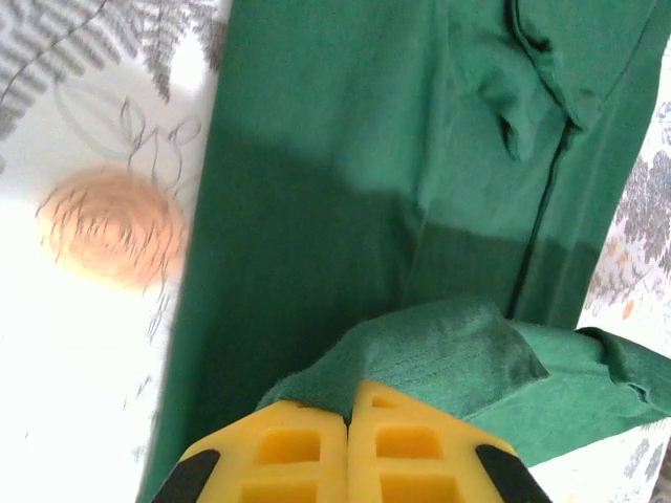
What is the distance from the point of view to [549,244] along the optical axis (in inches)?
10.21

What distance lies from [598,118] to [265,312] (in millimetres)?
236

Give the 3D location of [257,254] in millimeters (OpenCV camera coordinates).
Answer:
(-30, 1, 150)

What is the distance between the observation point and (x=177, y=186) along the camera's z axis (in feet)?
0.436

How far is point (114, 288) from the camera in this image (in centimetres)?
12.9

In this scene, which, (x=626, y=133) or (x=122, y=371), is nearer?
(x=122, y=371)

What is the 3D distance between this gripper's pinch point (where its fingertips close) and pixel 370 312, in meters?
0.094

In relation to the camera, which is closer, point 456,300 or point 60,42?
point 60,42

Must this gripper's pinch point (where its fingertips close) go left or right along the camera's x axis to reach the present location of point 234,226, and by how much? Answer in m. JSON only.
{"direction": "left", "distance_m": 0.039}

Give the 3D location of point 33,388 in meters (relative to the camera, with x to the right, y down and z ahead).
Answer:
(-0.093, 0.041, 0.122)

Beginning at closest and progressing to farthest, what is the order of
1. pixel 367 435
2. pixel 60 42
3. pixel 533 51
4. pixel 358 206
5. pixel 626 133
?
1. pixel 367 435
2. pixel 60 42
3. pixel 358 206
4. pixel 533 51
5. pixel 626 133

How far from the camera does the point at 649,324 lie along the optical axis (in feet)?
1.410

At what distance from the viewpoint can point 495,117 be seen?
204mm

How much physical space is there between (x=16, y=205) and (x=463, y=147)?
0.177 meters

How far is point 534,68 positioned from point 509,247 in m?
0.095

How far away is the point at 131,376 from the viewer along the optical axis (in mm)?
138

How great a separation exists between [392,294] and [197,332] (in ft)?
0.292

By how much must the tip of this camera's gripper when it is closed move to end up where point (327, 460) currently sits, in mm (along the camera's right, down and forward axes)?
(-4, -3, -33)

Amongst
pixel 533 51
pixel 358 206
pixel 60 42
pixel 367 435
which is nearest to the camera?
pixel 367 435

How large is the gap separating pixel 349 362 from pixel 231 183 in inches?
3.06

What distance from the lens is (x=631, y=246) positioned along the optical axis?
14.03 inches

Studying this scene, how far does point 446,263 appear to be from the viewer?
20.7cm

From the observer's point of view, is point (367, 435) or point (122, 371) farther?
point (122, 371)

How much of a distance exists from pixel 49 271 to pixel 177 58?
7.4cm

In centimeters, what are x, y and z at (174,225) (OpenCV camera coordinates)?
(-5.5, -0.9, 13.5)

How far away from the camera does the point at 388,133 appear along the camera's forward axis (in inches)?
6.71

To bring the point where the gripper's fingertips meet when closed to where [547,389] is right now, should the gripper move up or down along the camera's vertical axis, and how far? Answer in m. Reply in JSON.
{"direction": "down", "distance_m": 0.036}
